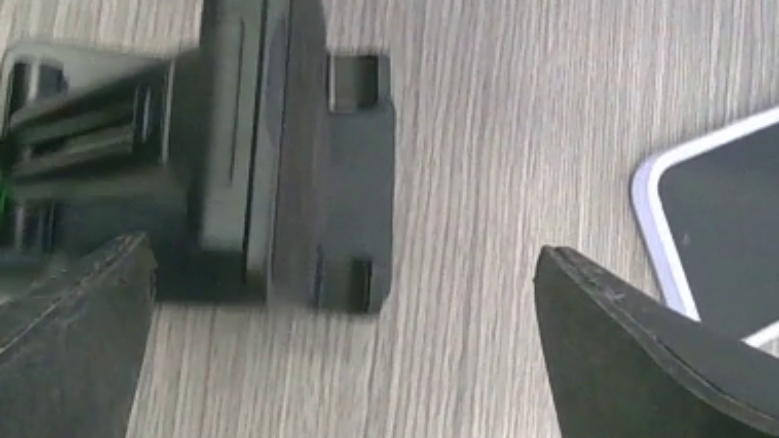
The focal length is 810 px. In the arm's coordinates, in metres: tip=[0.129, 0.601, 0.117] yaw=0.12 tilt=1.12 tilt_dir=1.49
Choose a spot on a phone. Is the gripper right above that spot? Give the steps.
Phone: at (773, 214)
Spot straight below the gripper: (224, 288)
Gap right in the image ~ 0.200 m
Gap up in the image ~ 0.032 m
Image right, in the arm's axes = (cos(yaw), sin(yaw)) = (cos(0.12), sin(0.12)) = (0.993, 0.120)
Image up, in the arm's axes = (-sin(yaw), cos(yaw)) = (-0.120, 0.993)
Move = gap right * image right + gap up * image up = 0.200 * (0.993, 0.120) + 0.032 * (-0.120, 0.993) = (0.195, 0.056) m
Target = tip + move = (0.129, 0.601) + (0.195, 0.056) = (0.324, 0.657) m
Distance to move = sqrt(0.195**2 + 0.056**2) = 0.203 m
Lined up (within 0.02 m)? 0.203 >= 0.02, so no
